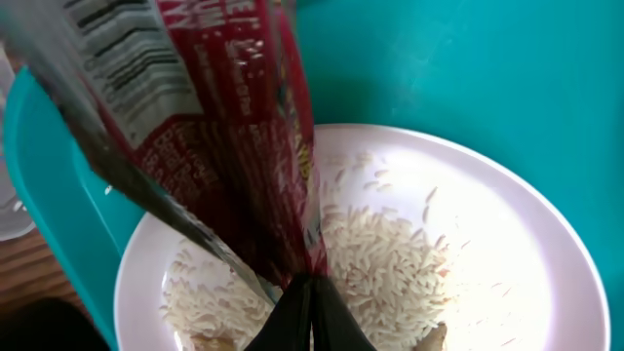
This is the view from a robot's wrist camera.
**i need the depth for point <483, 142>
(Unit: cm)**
11.4 cm

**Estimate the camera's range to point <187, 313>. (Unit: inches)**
5.6 in

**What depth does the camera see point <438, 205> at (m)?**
0.114 m

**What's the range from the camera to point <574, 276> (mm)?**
106 mm

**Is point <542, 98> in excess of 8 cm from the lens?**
Yes

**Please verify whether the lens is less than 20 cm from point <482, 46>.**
Yes

